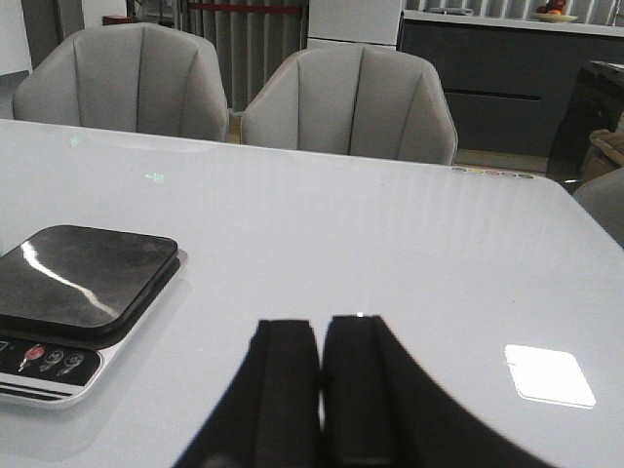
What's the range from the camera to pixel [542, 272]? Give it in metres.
0.541 m
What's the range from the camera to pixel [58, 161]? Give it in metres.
0.750 m
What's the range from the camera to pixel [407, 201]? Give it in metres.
0.702 m
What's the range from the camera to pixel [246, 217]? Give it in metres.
0.614 m
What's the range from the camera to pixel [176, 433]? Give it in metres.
0.314 m
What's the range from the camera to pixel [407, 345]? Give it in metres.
0.410 m
